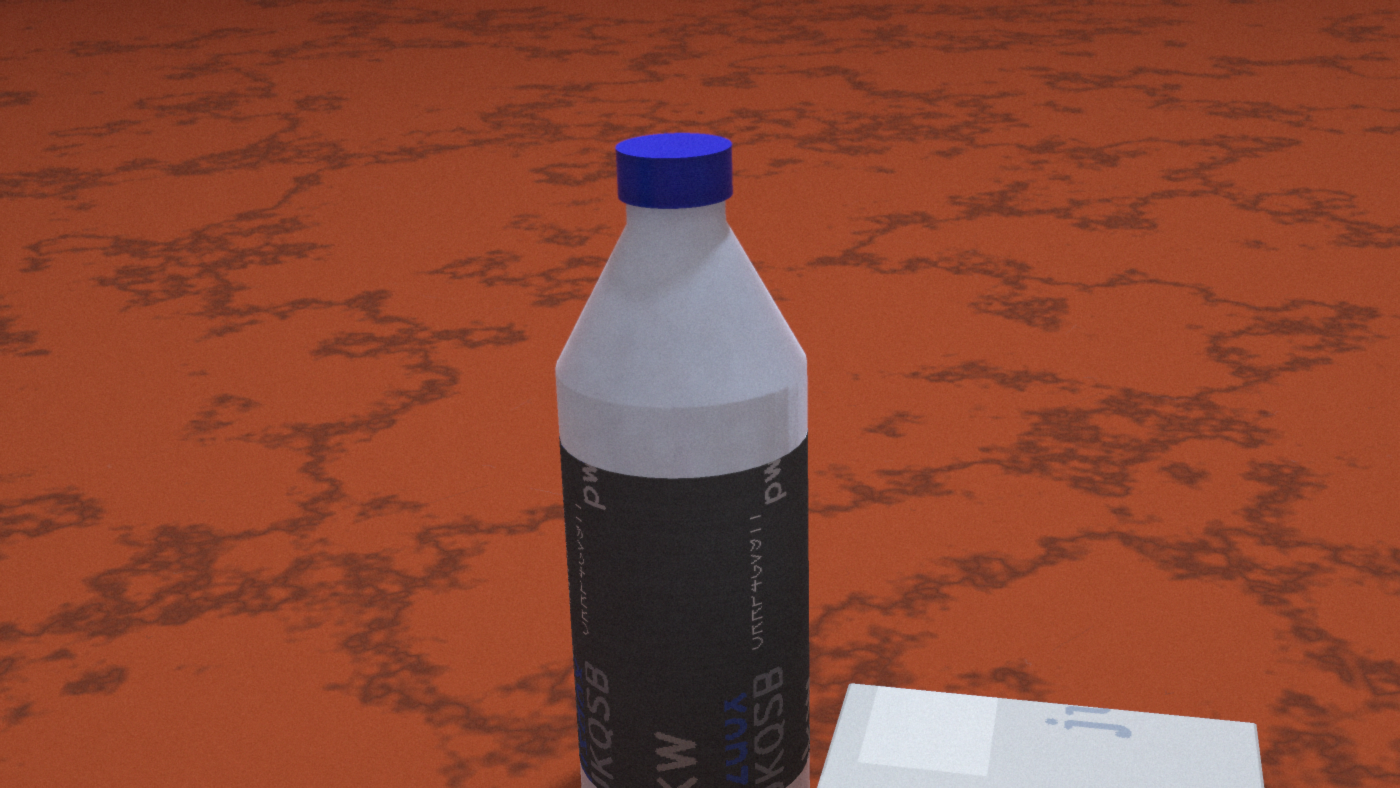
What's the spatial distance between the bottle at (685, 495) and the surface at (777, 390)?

approx 3.6 centimetres

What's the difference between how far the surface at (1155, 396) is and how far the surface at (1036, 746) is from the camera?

by 39.3 centimetres

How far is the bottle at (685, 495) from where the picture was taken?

It's 42.7 centimetres away.

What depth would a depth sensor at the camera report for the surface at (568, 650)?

Its depth is about 57.9 centimetres.

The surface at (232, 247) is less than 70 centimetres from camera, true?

No.

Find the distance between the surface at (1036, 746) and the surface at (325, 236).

Estimated: 80.7 centimetres.

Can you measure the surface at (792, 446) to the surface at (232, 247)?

About 73.8 centimetres.

